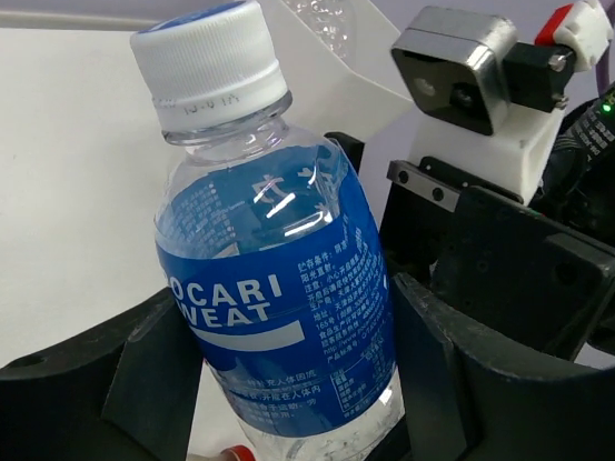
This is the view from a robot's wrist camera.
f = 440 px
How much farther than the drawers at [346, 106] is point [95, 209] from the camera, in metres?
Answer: not in view
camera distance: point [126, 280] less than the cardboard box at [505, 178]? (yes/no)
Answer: cardboard box not visible
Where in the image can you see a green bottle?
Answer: not in this picture
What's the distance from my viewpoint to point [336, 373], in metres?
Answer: 0.111
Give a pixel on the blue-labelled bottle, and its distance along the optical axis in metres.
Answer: [277, 327], 0.101 m
